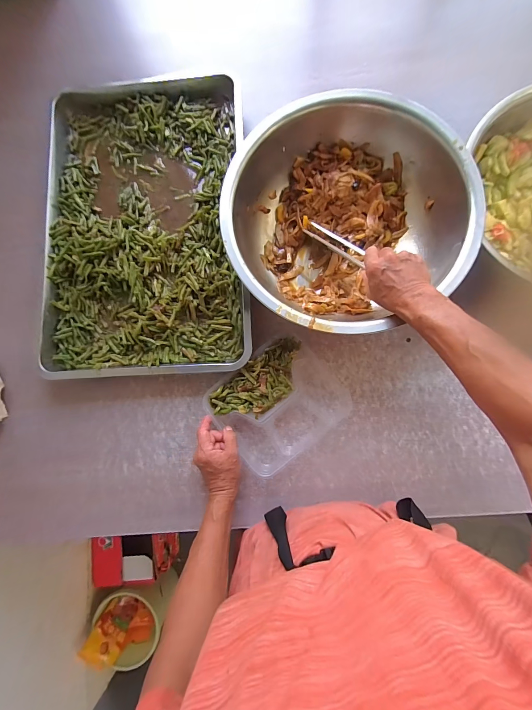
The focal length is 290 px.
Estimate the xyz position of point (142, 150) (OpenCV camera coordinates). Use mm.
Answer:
(-250, -413, 578)

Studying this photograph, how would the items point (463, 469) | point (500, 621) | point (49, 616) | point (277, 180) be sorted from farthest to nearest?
point (49, 616), point (277, 180), point (463, 469), point (500, 621)

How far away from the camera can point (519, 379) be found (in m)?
0.27

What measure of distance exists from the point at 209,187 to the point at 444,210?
425 millimetres

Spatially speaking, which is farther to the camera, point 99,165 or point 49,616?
point 49,616

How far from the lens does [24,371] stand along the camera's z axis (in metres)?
0.56

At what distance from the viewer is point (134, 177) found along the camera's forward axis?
0.57 m

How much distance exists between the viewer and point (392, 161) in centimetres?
51.7

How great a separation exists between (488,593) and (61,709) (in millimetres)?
1448

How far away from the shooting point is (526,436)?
26.8 cm

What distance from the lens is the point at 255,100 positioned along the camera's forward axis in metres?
0.94

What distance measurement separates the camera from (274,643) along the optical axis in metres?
0.22

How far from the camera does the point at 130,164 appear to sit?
22.75 inches

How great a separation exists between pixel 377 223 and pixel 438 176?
0.11m

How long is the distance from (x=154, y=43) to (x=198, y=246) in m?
0.70

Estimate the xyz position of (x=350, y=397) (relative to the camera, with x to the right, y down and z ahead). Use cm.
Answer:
(15.3, 7.6, 51.8)

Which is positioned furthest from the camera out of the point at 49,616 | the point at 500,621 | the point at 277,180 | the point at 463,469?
the point at 49,616

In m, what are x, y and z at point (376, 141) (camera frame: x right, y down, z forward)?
(0.195, -0.378, 0.506)

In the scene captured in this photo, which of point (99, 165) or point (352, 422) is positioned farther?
point (99, 165)

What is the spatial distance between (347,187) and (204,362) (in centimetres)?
40.8

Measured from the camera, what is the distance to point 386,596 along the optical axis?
0.22 meters

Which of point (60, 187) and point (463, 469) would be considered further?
point (60, 187)

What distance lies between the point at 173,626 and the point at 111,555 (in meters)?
0.94
